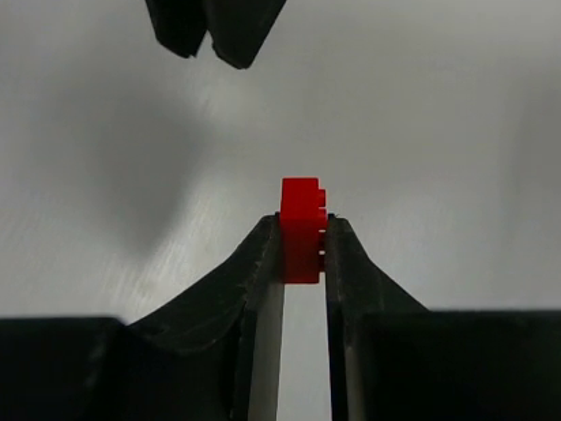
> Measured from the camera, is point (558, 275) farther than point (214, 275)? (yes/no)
yes
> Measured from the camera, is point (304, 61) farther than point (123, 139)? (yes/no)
yes
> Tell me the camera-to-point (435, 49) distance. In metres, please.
roughly 0.431 metres
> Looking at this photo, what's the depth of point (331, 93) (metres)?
roughly 0.391 metres
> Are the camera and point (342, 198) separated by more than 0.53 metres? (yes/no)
no
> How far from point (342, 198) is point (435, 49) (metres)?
roughly 0.164 metres
